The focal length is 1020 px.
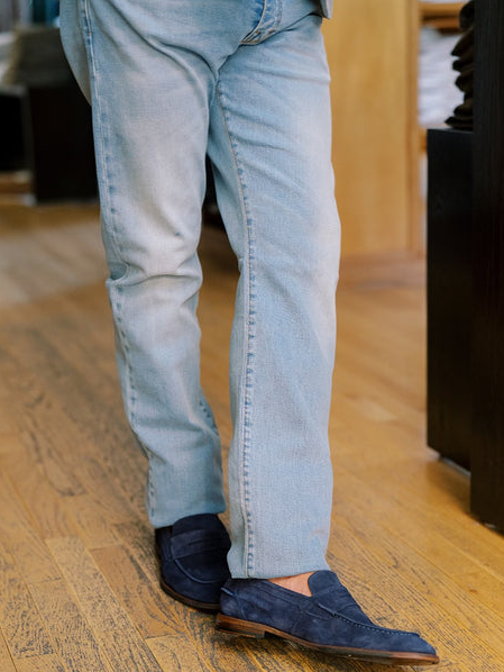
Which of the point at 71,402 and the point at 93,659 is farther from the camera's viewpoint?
the point at 71,402

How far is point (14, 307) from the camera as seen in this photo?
240 cm

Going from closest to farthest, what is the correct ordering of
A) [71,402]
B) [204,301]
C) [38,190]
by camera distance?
[71,402] < [204,301] < [38,190]

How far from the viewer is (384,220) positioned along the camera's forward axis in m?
2.48

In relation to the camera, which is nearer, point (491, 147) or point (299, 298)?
point (299, 298)

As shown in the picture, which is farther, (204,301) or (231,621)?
(204,301)

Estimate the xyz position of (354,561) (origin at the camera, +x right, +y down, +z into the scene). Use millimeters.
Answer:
(113, 250, 1129)

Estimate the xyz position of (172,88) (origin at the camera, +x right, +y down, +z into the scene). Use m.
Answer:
(-0.07, -0.22, 0.90)

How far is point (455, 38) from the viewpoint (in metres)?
2.51

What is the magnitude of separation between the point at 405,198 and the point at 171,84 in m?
1.65

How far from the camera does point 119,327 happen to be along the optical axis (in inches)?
39.9

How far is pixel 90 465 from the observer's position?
1.44m

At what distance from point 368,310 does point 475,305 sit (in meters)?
1.06

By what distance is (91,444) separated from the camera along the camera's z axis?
1.51 metres

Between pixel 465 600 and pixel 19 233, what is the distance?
2609 millimetres

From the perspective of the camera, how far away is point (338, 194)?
2.40m

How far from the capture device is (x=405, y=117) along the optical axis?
7.93 ft

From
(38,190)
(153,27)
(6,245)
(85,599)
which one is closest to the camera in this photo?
(153,27)

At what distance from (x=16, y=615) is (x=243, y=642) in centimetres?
24

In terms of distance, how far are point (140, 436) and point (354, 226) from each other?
1.51m

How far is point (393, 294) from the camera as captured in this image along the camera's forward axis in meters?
2.36

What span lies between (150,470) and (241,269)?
0.27 m

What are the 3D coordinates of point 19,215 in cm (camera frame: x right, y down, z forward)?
(-85, -44, 373)
